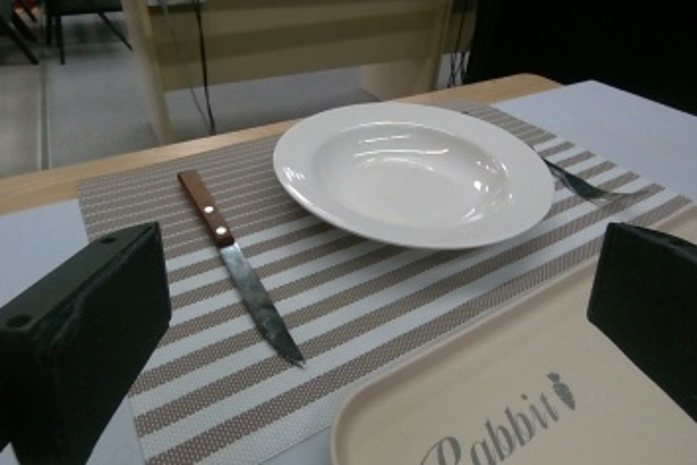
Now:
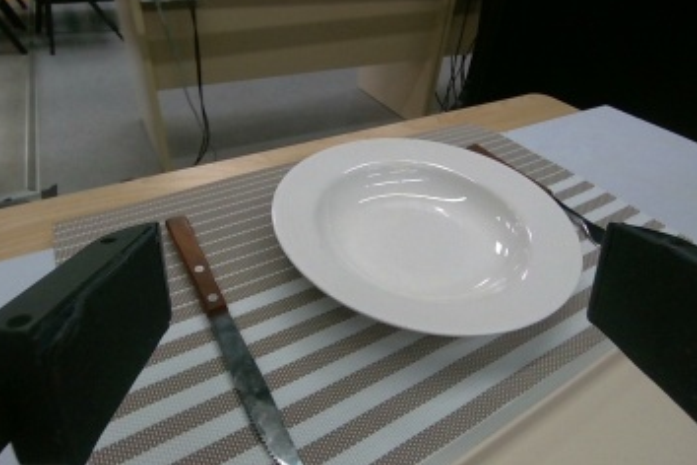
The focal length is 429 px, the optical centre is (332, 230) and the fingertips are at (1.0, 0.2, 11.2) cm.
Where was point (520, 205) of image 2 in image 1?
[497, 151]
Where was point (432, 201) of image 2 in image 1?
[418, 154]
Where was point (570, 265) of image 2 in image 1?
[543, 195]
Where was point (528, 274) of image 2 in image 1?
[505, 204]
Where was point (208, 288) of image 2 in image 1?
[217, 223]
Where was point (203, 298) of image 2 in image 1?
[213, 233]
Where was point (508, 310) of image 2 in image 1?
[487, 230]
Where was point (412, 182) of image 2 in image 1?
[400, 138]
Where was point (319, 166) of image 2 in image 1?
[315, 127]
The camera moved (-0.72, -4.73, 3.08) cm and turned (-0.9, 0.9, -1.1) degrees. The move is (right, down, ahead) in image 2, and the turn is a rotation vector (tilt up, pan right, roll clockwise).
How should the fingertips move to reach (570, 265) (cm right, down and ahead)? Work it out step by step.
In image 1: (543, 195)
Lens distortion: small
Without the rotation = (543, 195) rotated by (0.9, -0.9, 1.1) degrees = (536, 192)
Shift in y = 192 - 265 = -73 px
Pixels from centre = 192 - 230 = -38 px
Depth = (focal length * move down - pixels from centre * move ahead) / shift = (429 * (-4.73) - (-38) * 3.08) / (-73) = (-2029.17 - (-117.04)) / (-73) = -1912.13 / (-73) = 26.2 cm
Right of the camera = (x - centre x) * depth / focal length = (570 - 332) * 26.2 / 429 = 14.5 cm
Down from the camera = (y - centre y) * depth / focal length = (265 - 230) * 26.2 / 429 = 2.1 cm
From the fingertips = (right, down, depth) - fingertips = (14.5, 2.1, 26.2) - (1.0, 0.2, 11.2) = (13.5, 1.9, 15.0) cm
Would closing now pinch that exact spot? no
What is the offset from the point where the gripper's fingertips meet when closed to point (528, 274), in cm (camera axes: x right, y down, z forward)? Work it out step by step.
In image 1: (505, 204)
Lens distortion: small
Without the rotation = (505, 204) rotated by (0.9, -0.9, 1.1) degrees = (498, 201)
Shift in y = 201 - 274 = -73 px
Pixels from centre = 201 - 230 = -29 px
Depth = (focal length * move down - pixels from centre * move ahead) / shift = (429 * (-4.73) - (-29) * 3.08) / (-73) = (-2029.17 - (-89.32)) / (-73) = -1939.85 / (-73) = 26.6 cm
Right of the camera = (x - centre x) * depth / focal length = (528 - 332) * 26.6 / 429 = 12.2 cm
Down from the camera = (y - centre y) * depth / focal length = (274 - 230) * 26.6 / 429 = 2.7 cm
From the fingertips = (right, down, depth) - fingertips = (12.2, 2.7, 26.6) - (1.0, 0.2, 11.2) = (11.2, 2.5, 15.4) cm
Would closing now pinch that exact spot? no
